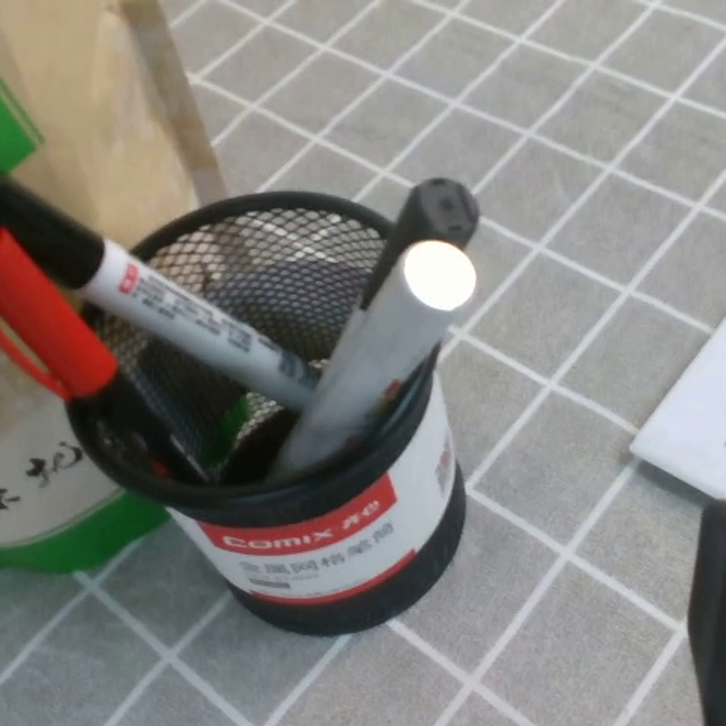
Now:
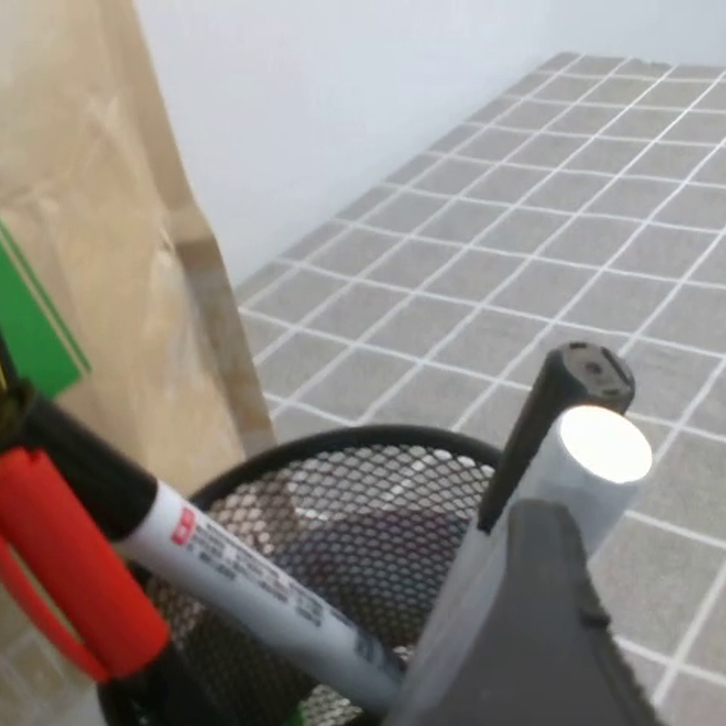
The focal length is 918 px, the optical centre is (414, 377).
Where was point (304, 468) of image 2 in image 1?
[237, 223]
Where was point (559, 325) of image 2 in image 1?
[525, 45]
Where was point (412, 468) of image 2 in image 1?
[329, 231]
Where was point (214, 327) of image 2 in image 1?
[161, 78]
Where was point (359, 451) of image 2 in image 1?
[284, 213]
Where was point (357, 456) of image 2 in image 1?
[283, 216]
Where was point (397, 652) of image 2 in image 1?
[315, 366]
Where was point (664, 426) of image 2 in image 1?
[596, 167]
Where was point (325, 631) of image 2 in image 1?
[253, 355]
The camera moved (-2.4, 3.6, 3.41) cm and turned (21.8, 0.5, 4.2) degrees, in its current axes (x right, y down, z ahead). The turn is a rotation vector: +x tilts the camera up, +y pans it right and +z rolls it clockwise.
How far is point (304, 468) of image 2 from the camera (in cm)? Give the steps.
Same point in image 1: (237, 223)
Lens distortion: small
With the camera's turn undone = (237, 223) rotated by (-21.8, -0.5, -4.2) degrees = (229, 591)
Disparity in y = 591 - 468 = 123 px
Pixels from centre = 591 - 377 = 214 px
Depth = (focal length × move down - pixels from centre × move ahead) / disparity = (918 × 3.6 - 214 × 3.41) / 123 = (3304.8 - 729.74) / 123 = 2575.06 / 123 = 20.9 cm
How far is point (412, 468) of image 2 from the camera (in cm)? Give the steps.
Same point in image 1: (329, 231)
Lens distortion: small
With the camera's turn undone = (329, 231) rotated by (-21.8, -0.5, -4.2) degrees = (322, 592)
Disparity in y = 592 - 468 = 124 px
Pixels from centre = 592 - 377 = 215 px
Depth = (focal length × move down - pixels from centre × move ahead) / disparity = (918 × 3.6 - 215 × 3.41) / 124 = (3304.8 - 733.15) / 124 = 2571.65 / 124 = 20.7 cm
